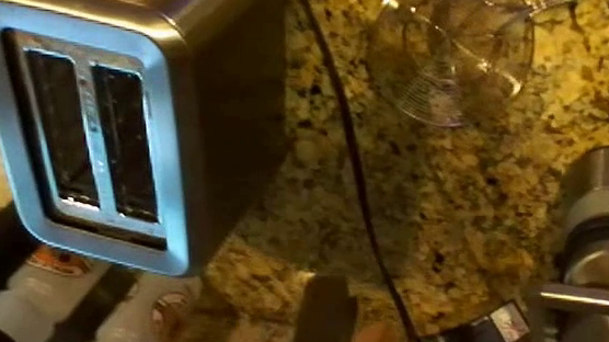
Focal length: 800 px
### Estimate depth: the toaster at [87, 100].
670 mm.

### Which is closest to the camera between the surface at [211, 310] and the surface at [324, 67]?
The surface at [324, 67].

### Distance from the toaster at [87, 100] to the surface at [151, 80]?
72 mm.

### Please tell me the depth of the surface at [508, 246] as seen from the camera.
840 mm.

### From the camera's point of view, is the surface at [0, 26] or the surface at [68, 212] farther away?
The surface at [68, 212].

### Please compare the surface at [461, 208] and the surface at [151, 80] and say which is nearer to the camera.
The surface at [151, 80].

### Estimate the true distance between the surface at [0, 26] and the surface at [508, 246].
515 mm.

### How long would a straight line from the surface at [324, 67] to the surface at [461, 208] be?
205 mm.

